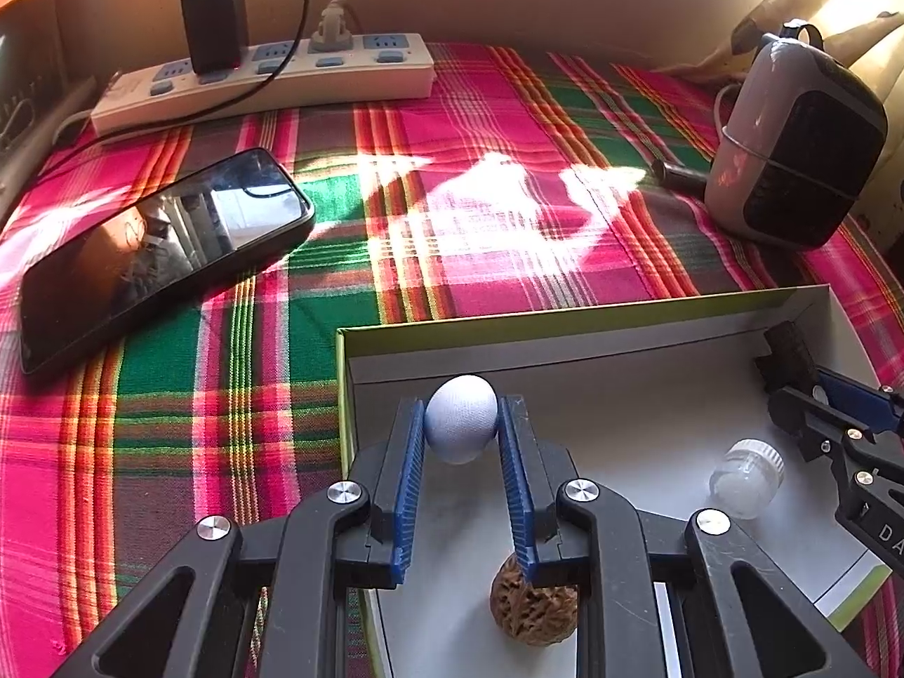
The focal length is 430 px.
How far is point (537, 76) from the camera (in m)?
0.334
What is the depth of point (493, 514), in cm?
12.6
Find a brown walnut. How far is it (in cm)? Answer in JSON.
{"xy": [533, 610], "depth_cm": 8.9}
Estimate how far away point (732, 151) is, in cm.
20.2
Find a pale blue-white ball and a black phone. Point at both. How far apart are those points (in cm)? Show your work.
Pale blue-white ball: pixel (461, 418), depth ≈ 10.8 cm
Black phone: pixel (158, 250), depth ≈ 15.8 cm
Gap in the image plane ≈ 14.4 cm
Depth gap = 15.8 - 10.8 = 5.0 cm
Straight-line distance = sqrt(gap in the image plane^2 + depth gap^2) = sqrt(14.4^2 + 5.0^2) = 15.2 cm
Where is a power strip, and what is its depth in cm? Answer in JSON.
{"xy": [258, 72], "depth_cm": 23.8}
